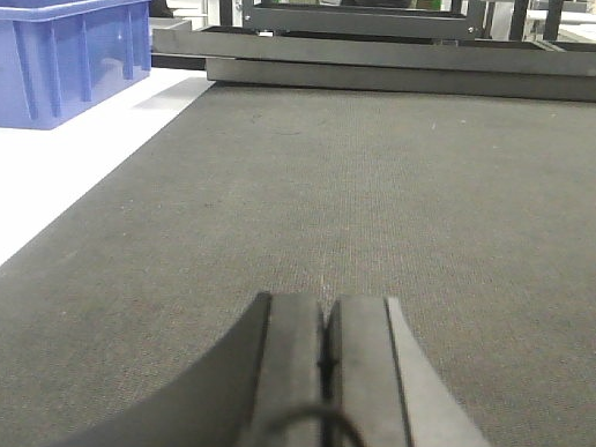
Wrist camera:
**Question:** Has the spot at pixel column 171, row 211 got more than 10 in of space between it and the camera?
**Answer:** Yes

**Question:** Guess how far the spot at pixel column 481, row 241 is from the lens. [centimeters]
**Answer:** 48.0 cm

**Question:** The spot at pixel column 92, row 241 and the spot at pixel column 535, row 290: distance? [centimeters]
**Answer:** 34.3 cm

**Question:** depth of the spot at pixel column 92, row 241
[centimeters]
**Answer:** 47.0 cm

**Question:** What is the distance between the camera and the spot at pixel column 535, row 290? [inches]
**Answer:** 16.1 in

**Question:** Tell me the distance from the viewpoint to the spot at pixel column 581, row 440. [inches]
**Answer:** 11.1 in

